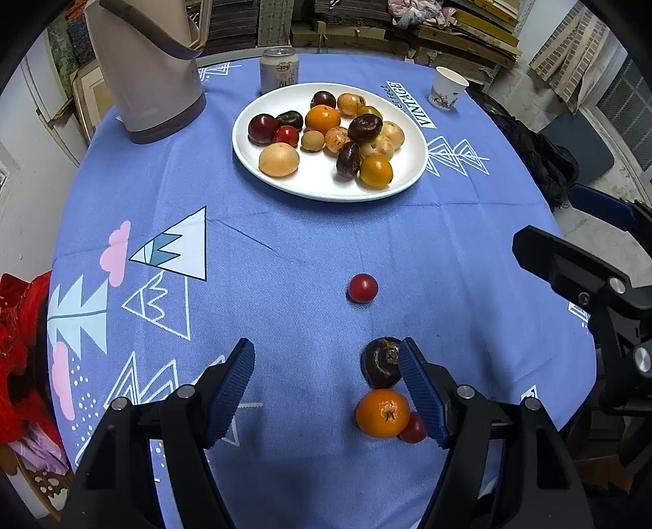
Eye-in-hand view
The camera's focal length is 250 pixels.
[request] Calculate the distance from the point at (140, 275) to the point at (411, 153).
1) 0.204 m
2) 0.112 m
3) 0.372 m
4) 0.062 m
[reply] 3) 0.372 m
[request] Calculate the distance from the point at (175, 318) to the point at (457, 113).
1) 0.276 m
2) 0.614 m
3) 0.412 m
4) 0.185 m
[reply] 2) 0.614 m
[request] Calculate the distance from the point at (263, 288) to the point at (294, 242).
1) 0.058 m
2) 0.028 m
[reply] 1) 0.058 m
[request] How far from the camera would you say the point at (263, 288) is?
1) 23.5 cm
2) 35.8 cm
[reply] 1) 23.5 cm
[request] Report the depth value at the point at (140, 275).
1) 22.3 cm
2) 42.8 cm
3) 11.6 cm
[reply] 1) 22.3 cm
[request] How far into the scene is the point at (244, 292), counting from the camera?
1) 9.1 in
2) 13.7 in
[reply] 1) 9.1 in
